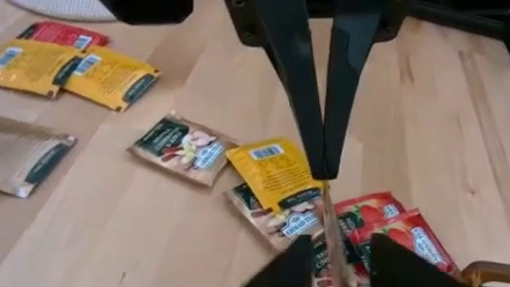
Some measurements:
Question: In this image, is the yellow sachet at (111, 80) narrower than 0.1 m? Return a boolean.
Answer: true

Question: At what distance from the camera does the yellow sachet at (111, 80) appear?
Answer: Around 350 mm.

